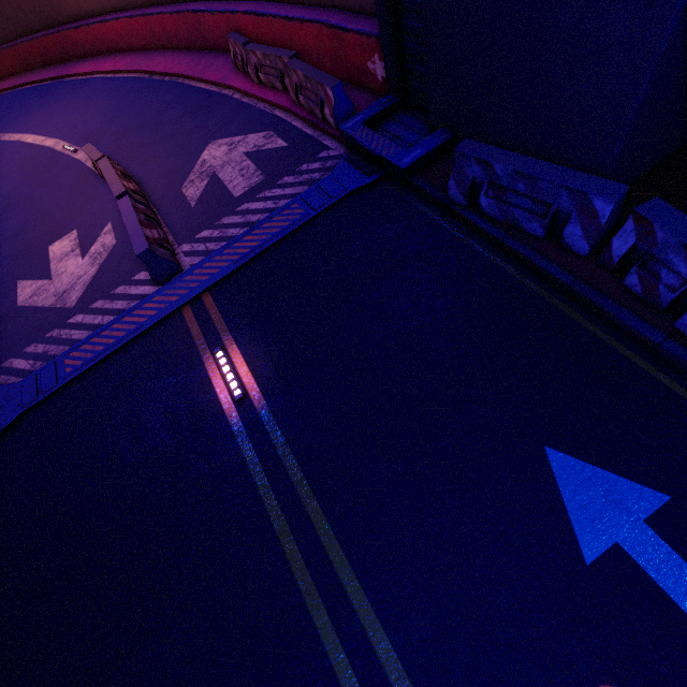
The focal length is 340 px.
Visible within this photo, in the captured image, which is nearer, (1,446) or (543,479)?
(543,479)

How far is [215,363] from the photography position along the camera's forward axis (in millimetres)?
6148

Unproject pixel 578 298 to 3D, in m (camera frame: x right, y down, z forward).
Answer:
(3.32, -0.63, 4.86)

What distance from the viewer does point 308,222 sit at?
730cm

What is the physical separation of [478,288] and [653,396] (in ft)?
8.35

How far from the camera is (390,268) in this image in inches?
240

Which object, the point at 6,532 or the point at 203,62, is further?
the point at 203,62

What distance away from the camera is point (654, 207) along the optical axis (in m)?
4.06

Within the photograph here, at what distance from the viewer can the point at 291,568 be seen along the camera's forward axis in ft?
13.9

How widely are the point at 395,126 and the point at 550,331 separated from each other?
5864 mm

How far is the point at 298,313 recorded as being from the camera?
6.17 m

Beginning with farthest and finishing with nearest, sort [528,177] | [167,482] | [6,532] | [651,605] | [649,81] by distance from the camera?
[6,532]
[167,482]
[528,177]
[649,81]
[651,605]

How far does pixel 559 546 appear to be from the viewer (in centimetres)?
366

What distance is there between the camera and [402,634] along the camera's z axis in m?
3.66

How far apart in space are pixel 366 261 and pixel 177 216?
18.4 feet

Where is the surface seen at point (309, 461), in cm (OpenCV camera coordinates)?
(-48, 165, 483)

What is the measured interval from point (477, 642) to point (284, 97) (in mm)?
12593

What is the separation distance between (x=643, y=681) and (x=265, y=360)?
18.4ft

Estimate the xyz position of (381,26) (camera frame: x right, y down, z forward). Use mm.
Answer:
(770, -6406, 6938)

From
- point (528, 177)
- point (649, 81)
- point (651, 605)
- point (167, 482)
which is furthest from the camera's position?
point (167, 482)

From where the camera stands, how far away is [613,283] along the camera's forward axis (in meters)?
4.66

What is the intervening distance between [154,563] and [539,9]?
8.76m

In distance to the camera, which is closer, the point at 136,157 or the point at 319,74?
the point at 319,74
